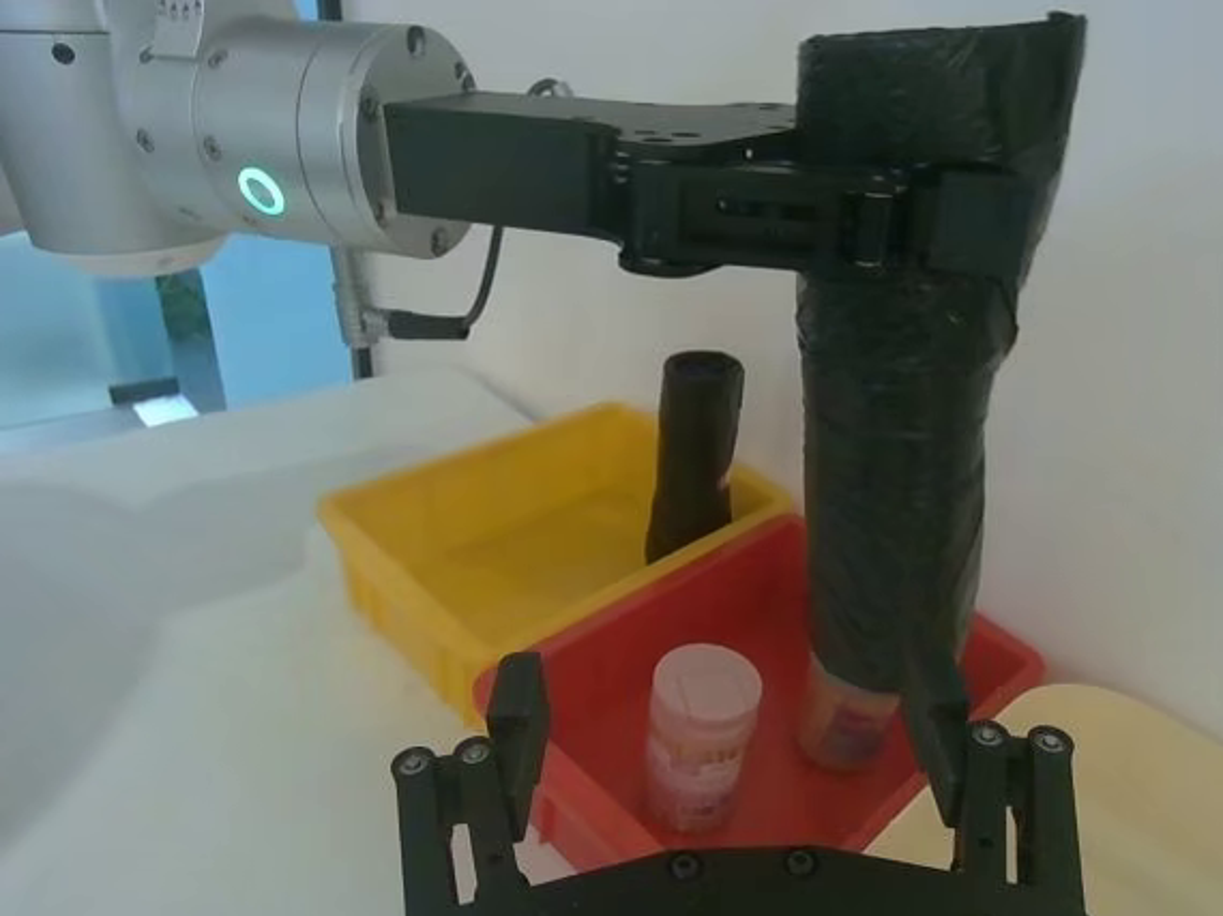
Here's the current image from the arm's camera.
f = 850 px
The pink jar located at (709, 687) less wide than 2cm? no
